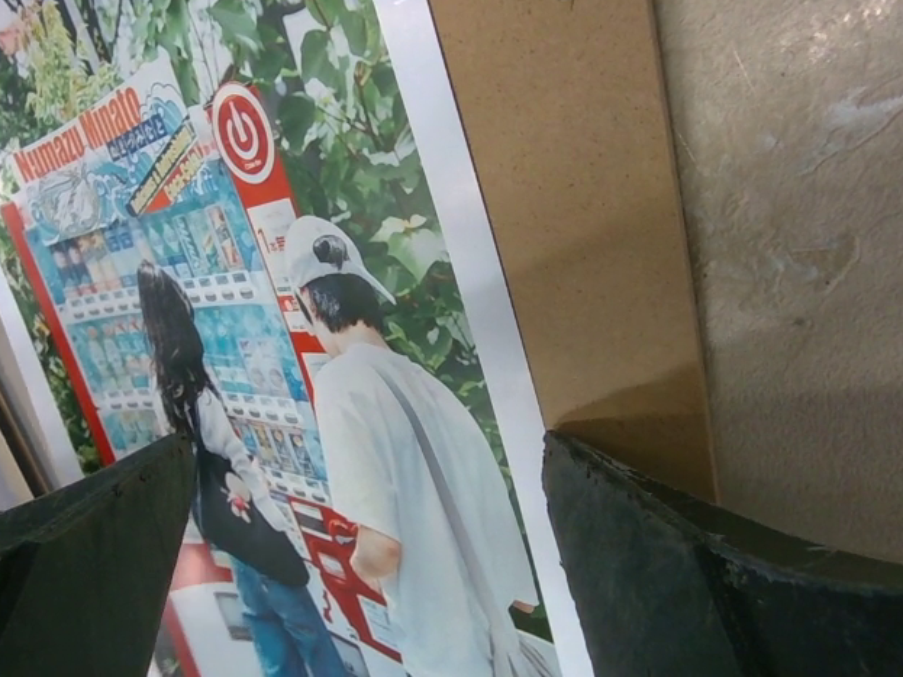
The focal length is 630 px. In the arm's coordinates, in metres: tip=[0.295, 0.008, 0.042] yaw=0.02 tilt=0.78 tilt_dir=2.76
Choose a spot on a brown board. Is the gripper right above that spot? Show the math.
Brown board: pixel (554, 64)
Where the gripper would land: (448, 391)
Offset right in the image ≈ 0.021 m
Offset up in the image ≈ 0.083 m
Image right, in the arm's axes = (cos(yaw), sin(yaw)) = (cos(0.02), sin(0.02)) = (1.000, 0.020)
Image up, in the arm's axes = (-sin(yaw), cos(yaw)) = (-0.020, 1.000)
Move = offset right · image right + offset up · image up = 0.021 · (1.000, 0.020) + 0.083 · (-0.020, 1.000) = (0.019, 0.083) m
New position = tip + move = (0.295, 0.008) + (0.019, 0.083) = (0.314, 0.091) m
Length of the move = √(0.019² + 0.083²) = 0.085 m
Lined up (within 0.02 m)? 0.085 ≥ 0.02, so no
